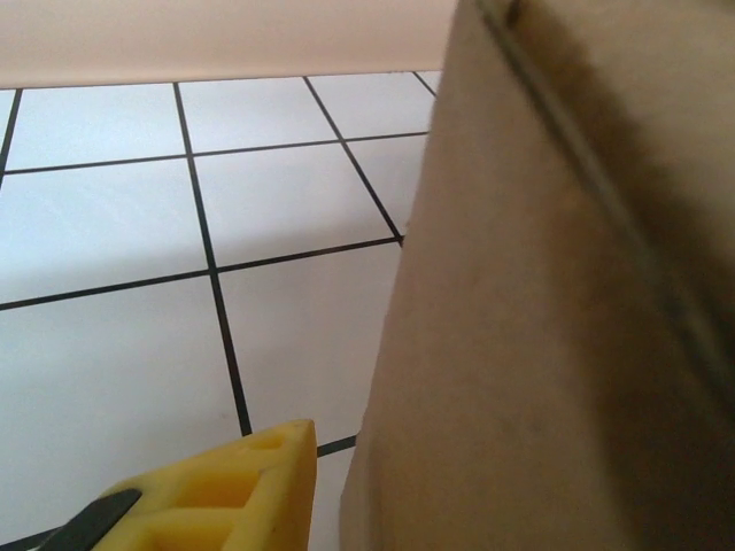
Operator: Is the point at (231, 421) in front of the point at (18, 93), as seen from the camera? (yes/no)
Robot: Yes
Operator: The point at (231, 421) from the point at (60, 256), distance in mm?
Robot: Approximately 123 millimeters.
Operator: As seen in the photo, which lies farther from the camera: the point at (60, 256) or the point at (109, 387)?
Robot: The point at (60, 256) is the farther one.
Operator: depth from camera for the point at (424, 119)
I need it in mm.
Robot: Close to 346 millimeters.
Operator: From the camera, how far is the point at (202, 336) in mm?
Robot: About 195 millimeters.
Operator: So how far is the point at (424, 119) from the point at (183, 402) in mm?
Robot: About 267 millimeters apart.
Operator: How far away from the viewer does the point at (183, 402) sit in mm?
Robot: 174 millimeters from the camera.
